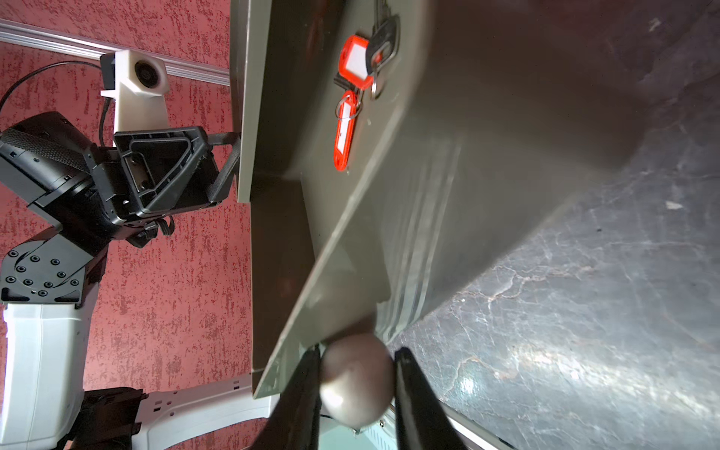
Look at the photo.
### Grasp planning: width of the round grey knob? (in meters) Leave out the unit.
0.024

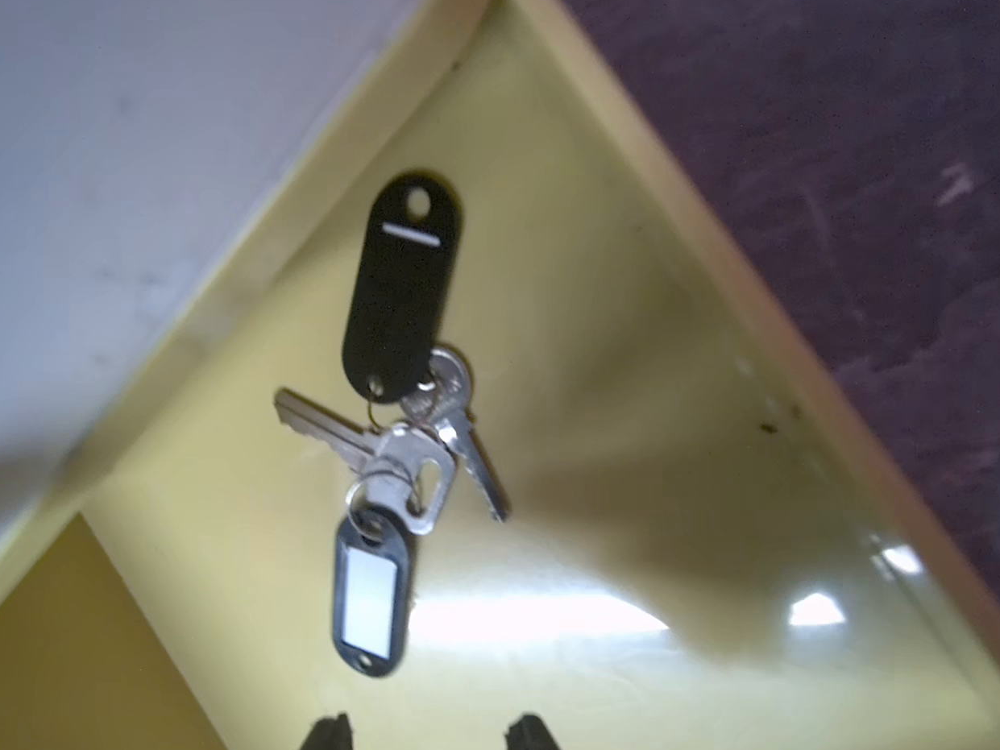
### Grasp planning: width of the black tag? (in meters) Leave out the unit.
0.023

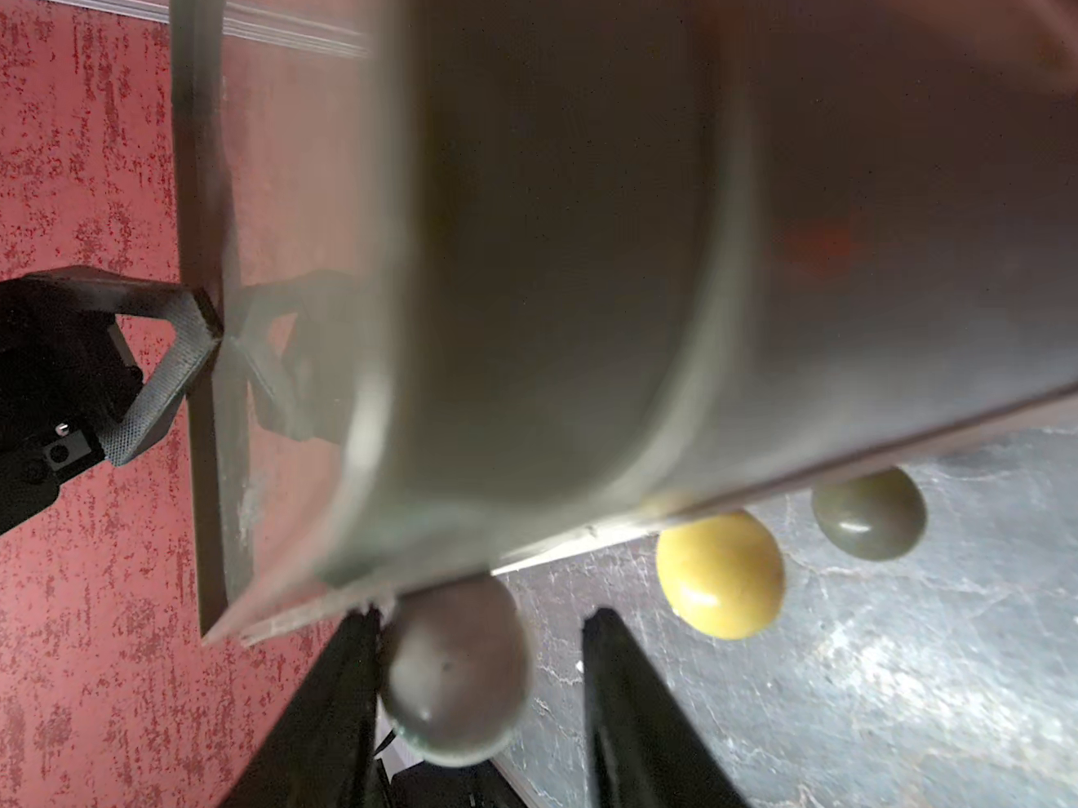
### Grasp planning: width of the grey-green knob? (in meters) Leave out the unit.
0.023

